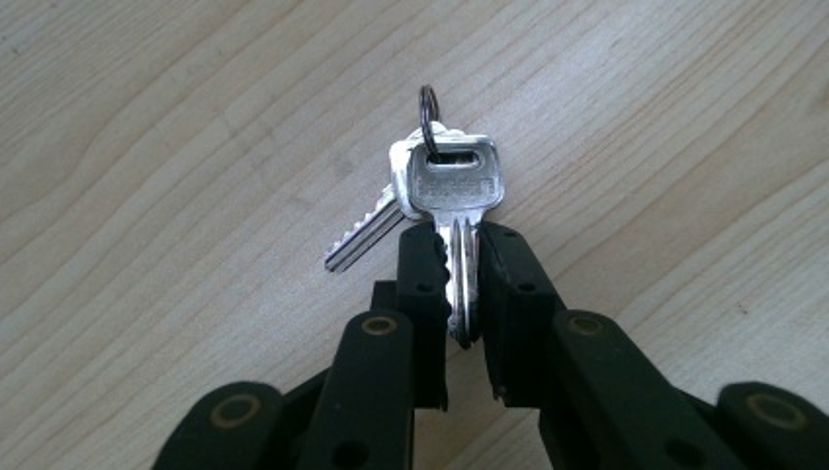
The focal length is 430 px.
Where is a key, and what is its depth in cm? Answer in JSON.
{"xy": [456, 187], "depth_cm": 9.8}
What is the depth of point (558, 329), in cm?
7.0
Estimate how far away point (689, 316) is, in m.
0.11
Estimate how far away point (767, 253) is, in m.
0.11
